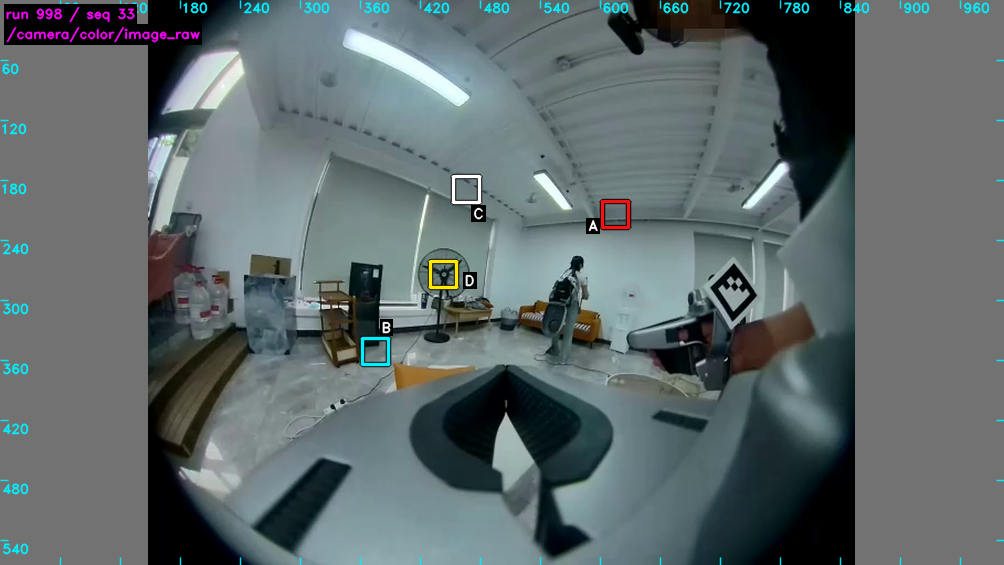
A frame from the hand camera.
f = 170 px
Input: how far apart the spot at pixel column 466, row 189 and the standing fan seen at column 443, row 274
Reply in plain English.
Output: 1.91 m
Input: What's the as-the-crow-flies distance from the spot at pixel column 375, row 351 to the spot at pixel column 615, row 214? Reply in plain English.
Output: roughly 4.83 m
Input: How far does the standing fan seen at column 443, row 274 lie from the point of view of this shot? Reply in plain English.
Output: 2.46 m from the camera.
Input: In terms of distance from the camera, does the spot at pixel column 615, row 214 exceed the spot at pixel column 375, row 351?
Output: yes
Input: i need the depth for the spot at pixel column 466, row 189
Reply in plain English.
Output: The camera is 3.10 m from the spot at pixel column 466, row 189.
